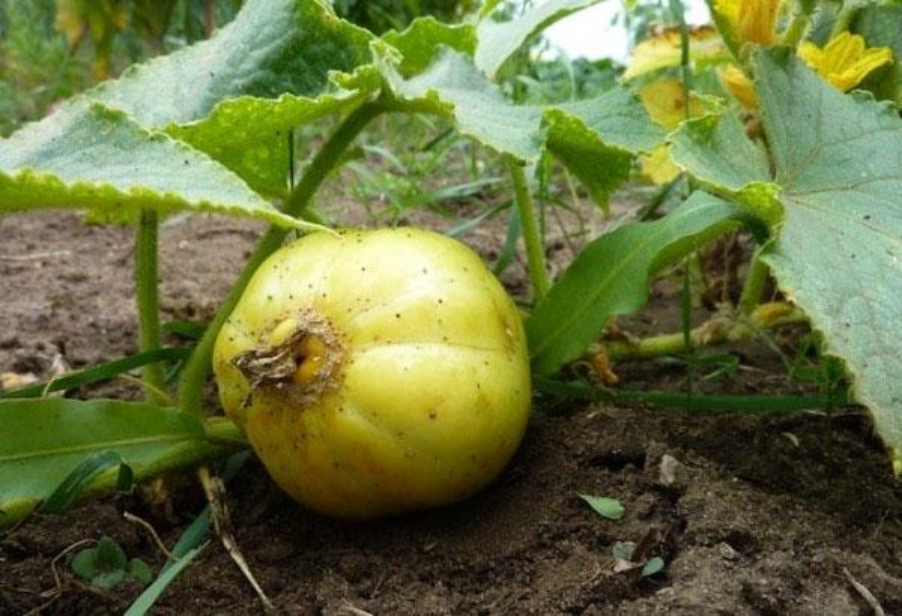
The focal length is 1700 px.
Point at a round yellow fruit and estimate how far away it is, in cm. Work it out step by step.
Location: (376, 370)
Edge pixels: (220, 334), (526, 406)
Apparent size = sqrt((526 - 220)**2 + (406 - 334)**2) = 314 px
Actual size ~ 8.9 cm
Depth = focal length * actual size / apparent size = 1700 * 8.9 / 314 = 48.2 cm
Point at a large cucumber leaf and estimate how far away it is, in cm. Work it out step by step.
Location: (532, 126)
Edge pixels: (382, 72), (650, 150)
Apparent size = sqrt((650 - 382)**2 + (150 - 72)**2) = 279 px
Actual size ~ 8.6 cm
Depth = focal length * actual size / apparent size = 1700 * 8.6 / 279 = 52.4 cm
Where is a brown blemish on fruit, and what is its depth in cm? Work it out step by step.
Location: (293, 359)
Edge pixels: (244, 376), (340, 343)
Apparent size = sqrt((340 - 244)**2 + (376 - 343)**2) = 102 px
Actual size ~ 2.8 cm
Depth = focal length * actual size / apparent size = 1700 * 2.8 / 102 = 46.7 cm
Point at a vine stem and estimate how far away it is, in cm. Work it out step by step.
Location: (269, 247)
Edge pixels: (179, 406), (369, 102)
Apparent size = sqrt((369 - 179)**2 + (406 - 102)**2) = 358 px
Actual size ~ 11.5 cm
Depth = focal length * actual size / apparent size = 1700 * 11.5 / 358 = 54.6 cm
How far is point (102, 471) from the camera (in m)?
0.49
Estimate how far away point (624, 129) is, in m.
0.53
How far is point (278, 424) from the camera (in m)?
0.48
